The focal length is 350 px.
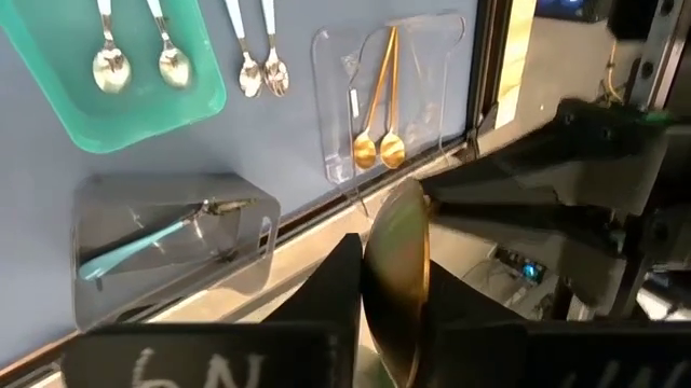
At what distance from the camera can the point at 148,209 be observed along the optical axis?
0.387m

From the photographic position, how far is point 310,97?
0.460 meters

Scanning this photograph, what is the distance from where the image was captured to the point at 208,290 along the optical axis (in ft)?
1.489

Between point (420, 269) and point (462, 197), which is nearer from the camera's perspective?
point (420, 269)

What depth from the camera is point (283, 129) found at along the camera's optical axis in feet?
1.494

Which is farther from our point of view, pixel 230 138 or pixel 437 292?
pixel 230 138

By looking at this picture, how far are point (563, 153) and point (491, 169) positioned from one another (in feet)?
0.099

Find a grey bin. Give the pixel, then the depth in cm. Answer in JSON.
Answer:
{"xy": [173, 243], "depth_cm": 42.0}

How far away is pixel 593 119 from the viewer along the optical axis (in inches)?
5.27

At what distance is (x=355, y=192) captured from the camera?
583 millimetres

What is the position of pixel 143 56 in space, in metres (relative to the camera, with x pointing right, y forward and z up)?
(-0.187, 0.325, 0.126)

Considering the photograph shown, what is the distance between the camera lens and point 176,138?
1.242 feet

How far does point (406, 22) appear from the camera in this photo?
501 mm

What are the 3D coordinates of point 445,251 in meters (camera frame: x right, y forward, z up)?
(0.824, 2.828, -0.486)

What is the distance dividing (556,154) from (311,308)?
129mm

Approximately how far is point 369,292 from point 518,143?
10.9 centimetres

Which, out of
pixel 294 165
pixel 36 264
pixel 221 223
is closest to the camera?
pixel 36 264

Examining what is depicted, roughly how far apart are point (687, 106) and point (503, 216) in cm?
7.5
